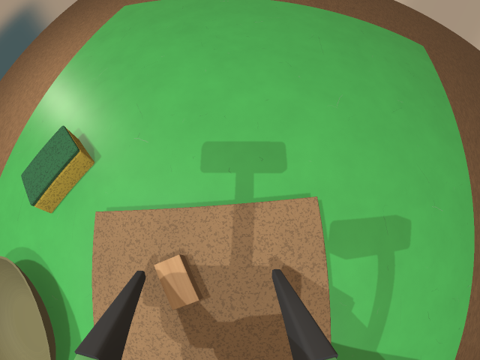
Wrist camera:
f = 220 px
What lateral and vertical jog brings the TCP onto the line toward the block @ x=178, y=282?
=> Shift 0.023 m to the left and 0.012 m down.
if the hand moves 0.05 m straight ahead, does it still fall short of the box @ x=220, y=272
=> No.
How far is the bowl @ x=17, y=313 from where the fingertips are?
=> Looks like 0.304 m.
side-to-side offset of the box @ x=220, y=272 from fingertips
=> That's 0.010 m to the right.
